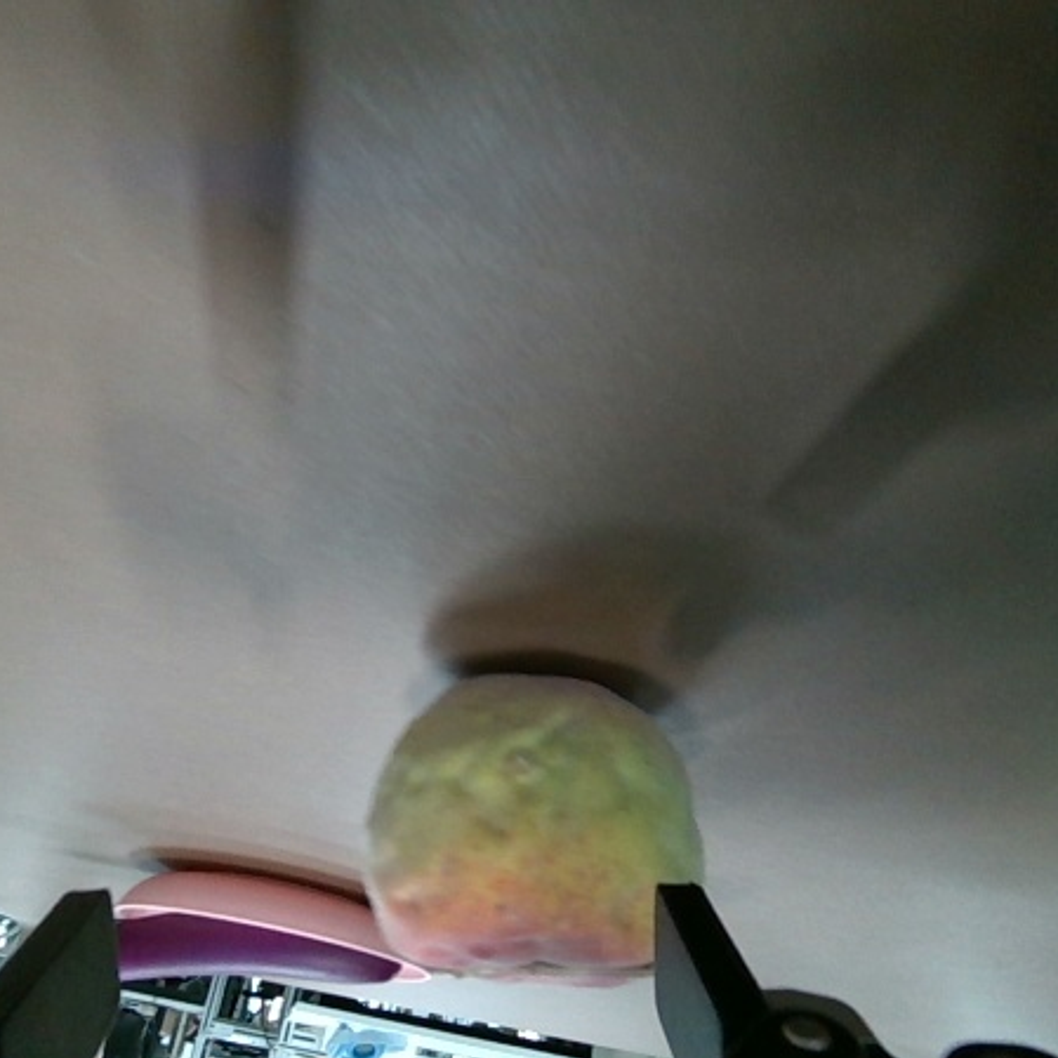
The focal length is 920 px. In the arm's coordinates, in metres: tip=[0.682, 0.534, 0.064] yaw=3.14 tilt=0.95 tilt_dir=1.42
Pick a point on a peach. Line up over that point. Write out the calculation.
Peach: pixel (536, 825)
Going straight down, the gripper lands at: (452, 598)
Gap right in the image: about 0.025 m
Gap up in the image: about -0.003 m
Image right, in the arm's axes = (cos(yaw), sin(yaw)) = (cos(3.14), sin(3.14)) = (-1.000, 0.002)
Image up, in the arm's axes = (-sin(yaw), cos(yaw)) = (-0.002, -1.000)
Move = gap right * image right + gap up * image up = 0.025 * (-1.000, 0.002) + (-0.003) * (-0.002, -1.000) = (-0.025, 0.003) m
Target = tip + move = (0.682, 0.534) + (-0.025, 0.003) = (0.657, 0.537) m
Length of the move = sqrt((-0.025)^2 + 0.003^2) = 0.025 m
Lined up already (within 0.02 m)? 0.025 >= 0.02, so no
